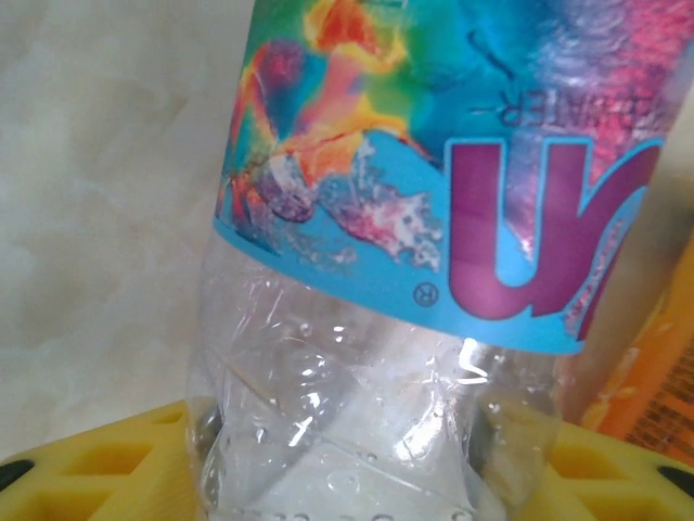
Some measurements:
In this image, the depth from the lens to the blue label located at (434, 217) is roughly 0.05 meters.
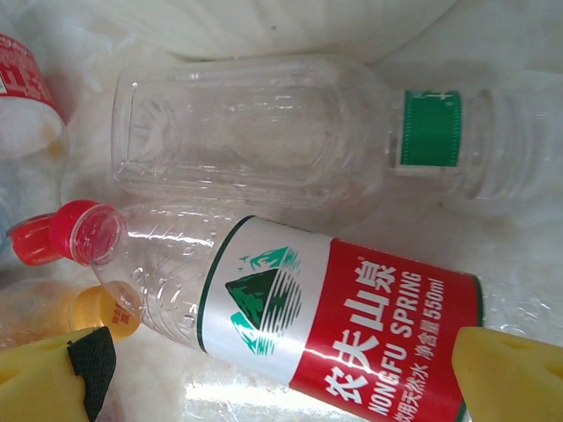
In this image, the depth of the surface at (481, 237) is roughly 0.15 meters.
